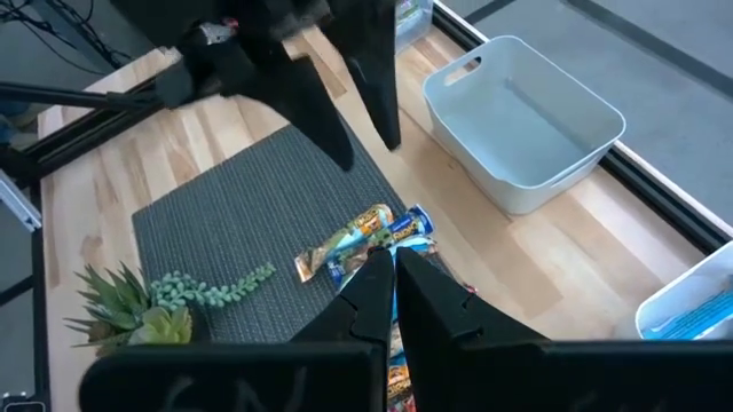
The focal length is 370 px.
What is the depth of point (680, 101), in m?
1.387
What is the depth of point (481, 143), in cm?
48.8
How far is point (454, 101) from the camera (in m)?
0.505
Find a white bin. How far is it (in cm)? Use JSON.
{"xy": [528, 127], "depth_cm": 48.0}
